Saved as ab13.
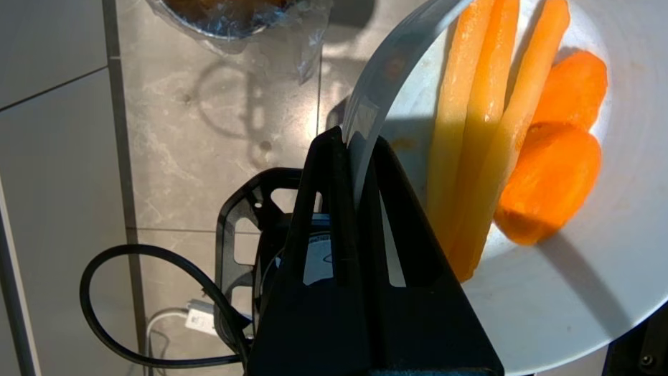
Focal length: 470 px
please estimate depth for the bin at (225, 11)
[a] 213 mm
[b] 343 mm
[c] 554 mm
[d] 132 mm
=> c
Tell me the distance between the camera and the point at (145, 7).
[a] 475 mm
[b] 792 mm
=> b
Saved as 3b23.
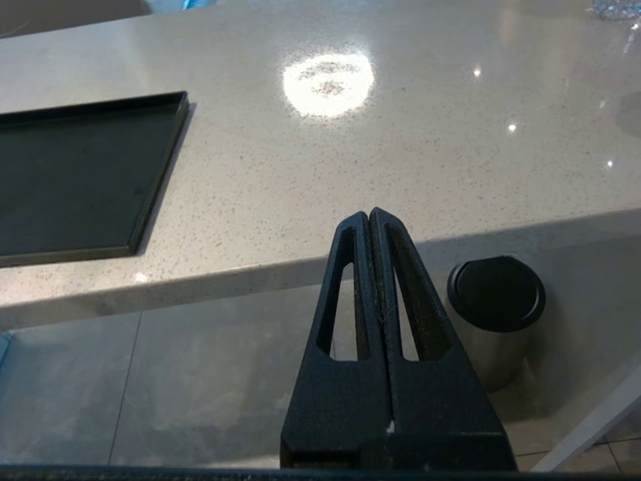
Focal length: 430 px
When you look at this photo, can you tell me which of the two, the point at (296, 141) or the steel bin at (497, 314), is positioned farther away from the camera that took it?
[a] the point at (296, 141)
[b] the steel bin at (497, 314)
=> b
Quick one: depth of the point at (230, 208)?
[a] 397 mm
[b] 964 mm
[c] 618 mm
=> a
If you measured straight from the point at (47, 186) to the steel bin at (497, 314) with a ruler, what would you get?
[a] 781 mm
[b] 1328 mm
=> a
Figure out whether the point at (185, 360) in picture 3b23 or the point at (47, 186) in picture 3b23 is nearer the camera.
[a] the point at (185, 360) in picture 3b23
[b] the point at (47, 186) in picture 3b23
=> b
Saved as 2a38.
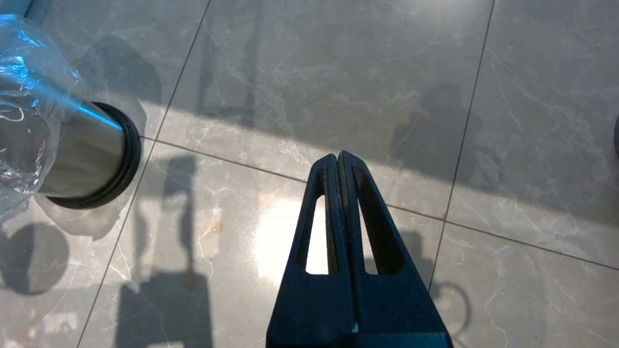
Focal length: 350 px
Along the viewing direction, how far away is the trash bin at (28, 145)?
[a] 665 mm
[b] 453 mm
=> b
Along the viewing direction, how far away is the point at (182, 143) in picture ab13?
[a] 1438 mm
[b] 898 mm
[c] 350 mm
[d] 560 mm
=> b
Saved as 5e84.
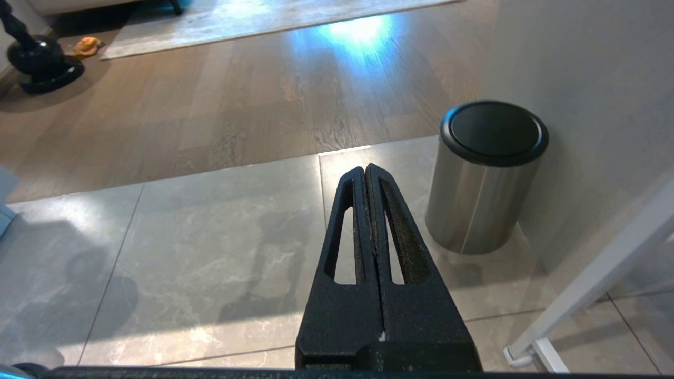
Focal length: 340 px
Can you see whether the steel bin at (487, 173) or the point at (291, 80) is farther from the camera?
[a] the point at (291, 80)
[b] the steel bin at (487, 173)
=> a
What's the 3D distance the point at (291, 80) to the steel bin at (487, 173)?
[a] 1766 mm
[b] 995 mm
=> b
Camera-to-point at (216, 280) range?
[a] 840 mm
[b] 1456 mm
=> a
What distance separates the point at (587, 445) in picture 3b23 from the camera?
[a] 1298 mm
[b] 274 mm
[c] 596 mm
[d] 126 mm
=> c
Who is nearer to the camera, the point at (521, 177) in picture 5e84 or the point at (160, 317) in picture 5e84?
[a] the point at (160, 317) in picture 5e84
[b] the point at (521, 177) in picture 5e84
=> b
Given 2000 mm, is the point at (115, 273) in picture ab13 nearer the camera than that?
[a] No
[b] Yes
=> b
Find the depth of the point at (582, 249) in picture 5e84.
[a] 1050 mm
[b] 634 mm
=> b
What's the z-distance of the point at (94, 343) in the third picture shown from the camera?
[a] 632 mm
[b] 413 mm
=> a
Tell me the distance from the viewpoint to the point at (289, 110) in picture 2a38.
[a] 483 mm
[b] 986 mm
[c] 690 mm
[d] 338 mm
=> c
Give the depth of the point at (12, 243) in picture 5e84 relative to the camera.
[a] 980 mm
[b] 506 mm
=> a
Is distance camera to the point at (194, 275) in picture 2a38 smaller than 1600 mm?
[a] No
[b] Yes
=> b
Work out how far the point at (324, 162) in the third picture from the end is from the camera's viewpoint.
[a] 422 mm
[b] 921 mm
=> a
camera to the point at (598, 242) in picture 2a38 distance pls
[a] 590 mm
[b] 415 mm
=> a
